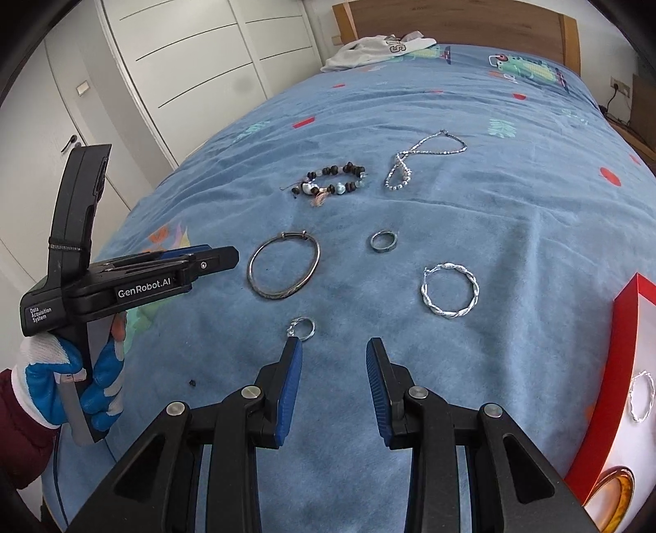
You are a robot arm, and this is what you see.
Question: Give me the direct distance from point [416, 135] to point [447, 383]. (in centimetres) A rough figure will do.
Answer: Roughly 30 centimeters in a straight line.

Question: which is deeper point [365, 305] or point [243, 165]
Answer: The farther one is point [243, 165].

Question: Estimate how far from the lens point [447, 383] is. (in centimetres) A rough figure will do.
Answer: I'd estimate 12 centimeters.

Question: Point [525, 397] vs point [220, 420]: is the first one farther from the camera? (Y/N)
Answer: Y.

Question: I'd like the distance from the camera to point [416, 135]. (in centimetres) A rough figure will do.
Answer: About 28 centimeters.

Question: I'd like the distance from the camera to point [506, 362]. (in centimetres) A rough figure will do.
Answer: Roughly 11 centimeters from the viewpoint.

